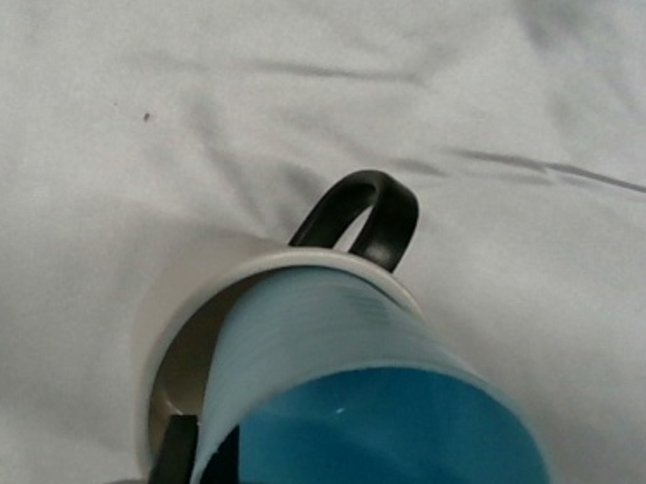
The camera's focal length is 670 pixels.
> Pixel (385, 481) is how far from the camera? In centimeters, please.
19.3
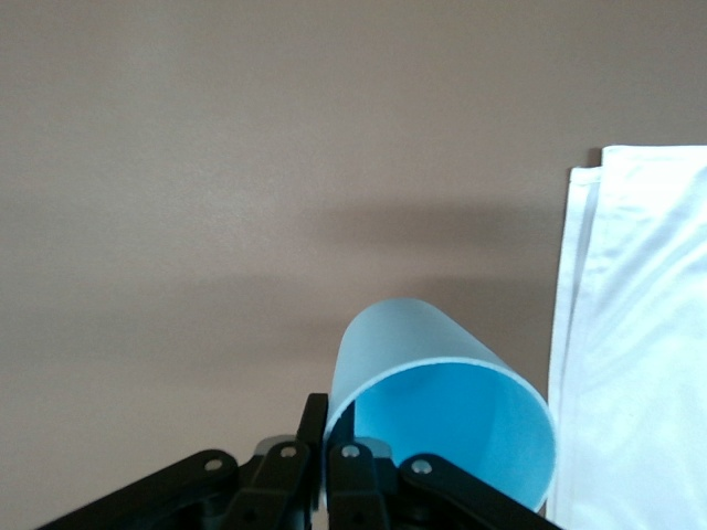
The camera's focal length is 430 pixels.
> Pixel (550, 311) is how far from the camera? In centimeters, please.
31.2
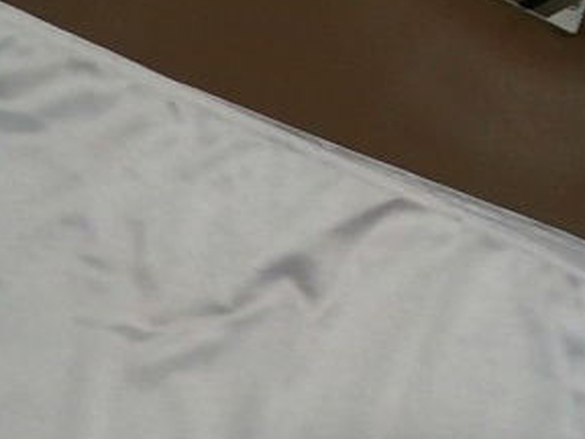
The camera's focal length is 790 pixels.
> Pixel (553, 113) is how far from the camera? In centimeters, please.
54.6
